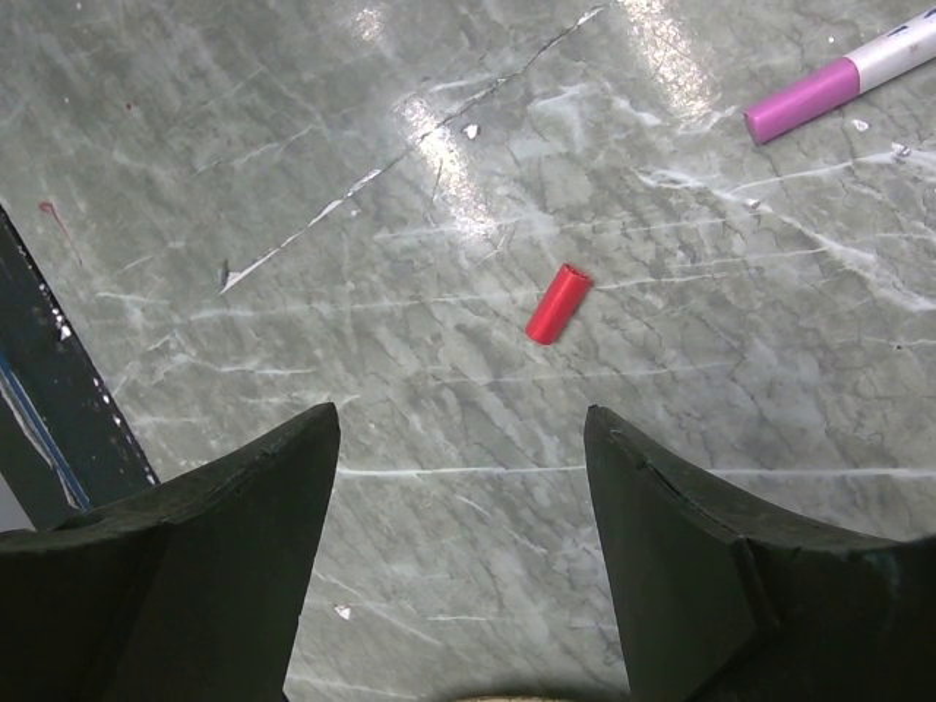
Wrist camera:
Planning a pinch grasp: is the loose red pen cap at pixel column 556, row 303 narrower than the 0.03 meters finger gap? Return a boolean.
True
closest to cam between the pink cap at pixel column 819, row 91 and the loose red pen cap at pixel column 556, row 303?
pink cap
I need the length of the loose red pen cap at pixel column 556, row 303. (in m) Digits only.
0.032
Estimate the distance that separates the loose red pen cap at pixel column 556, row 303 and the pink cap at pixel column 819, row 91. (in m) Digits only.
0.105
